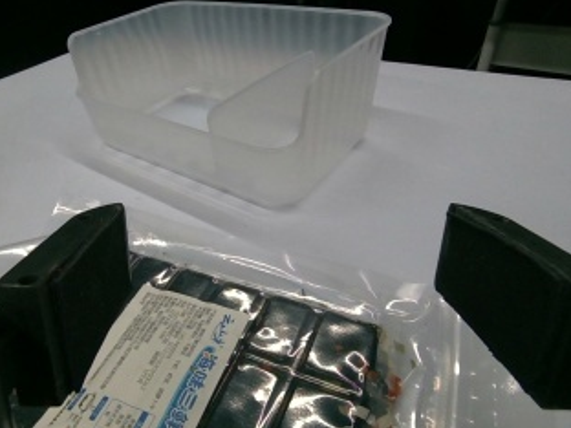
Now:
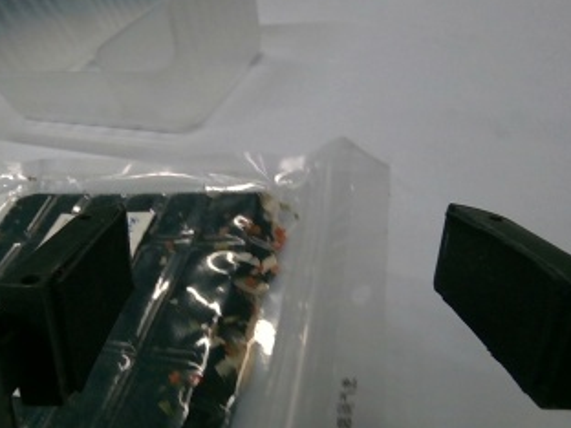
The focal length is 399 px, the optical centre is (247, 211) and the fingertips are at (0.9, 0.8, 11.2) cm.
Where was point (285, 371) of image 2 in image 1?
out of view
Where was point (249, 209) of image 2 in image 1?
[367, 347]
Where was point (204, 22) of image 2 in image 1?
[331, 104]
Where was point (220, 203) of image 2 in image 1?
[330, 327]
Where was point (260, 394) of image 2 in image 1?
out of view
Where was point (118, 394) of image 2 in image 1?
out of view
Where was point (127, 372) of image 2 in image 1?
out of view
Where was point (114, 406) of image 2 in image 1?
out of view
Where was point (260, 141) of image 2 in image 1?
[363, 248]
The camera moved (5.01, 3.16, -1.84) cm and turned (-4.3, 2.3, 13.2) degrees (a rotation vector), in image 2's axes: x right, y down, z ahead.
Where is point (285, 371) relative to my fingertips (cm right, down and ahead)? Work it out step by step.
Same point in image 1: out of view, so can't triangulate
Depth ≈ 14.7 cm
Right of the camera = (x - centre x) * depth / focal length = (285 - 247) * 14.7 / 399 = 1.4 cm
Down from the camera = (y - centre y) * depth / focal length = (371 - 211) * 14.7 / 399 = 5.9 cm
From the fingertips = (right, down, depth) - fingertips = (1.4, 5.9, 14.7) - (0.9, 0.8, 11.2) = (0.5, 5.1, 3.5) cm
Between the fingers? no
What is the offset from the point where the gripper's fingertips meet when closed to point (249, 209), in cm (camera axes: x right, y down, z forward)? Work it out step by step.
Same point in image 1: (367, 347)
Lens distortion: small
With the camera's turn undone = (367, 347) rotated by (4.3, -2.3, -13.2) degrees = (371, 285)
Parallax in x = 371 - 249 = 122 px
Pixels from centre = 371 - 247 = 124 px
Depth = (focal length * move right - pixels from centre * move ahead) / parallax = (399 * 5.01 - 124 * (-1.84)) / 122 = (1998.99 - (-228.16)) / 122 = 2227.15 / 122 = 18.3 cm
Right of the camera = (x - centre x) * depth / focal length = (249 - 247) * 18.3 / 399 = 0.1 cm
Down from the camera = (y - centre y) * depth / focal length = (209 - 211) * 18.3 / 399 = -0.1 cm
From the fingertips = (right, down, depth) - fingertips = (0.1, -0.1, 18.3) - (0.9, 0.8, 11.2) = (-0.8, -0.9, 7.1) cm
Between the fingers? no
